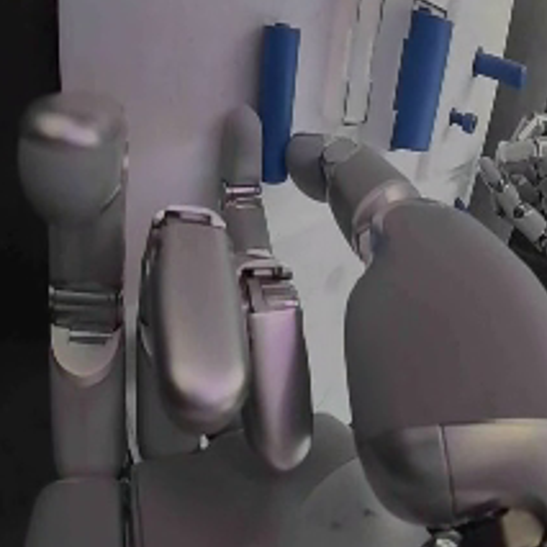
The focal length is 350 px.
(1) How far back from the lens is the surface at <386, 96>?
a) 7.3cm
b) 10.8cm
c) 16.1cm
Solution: c) 16.1cm
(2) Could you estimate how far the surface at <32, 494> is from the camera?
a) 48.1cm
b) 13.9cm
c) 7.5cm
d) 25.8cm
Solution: b) 13.9cm
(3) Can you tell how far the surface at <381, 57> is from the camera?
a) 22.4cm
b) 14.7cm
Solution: b) 14.7cm
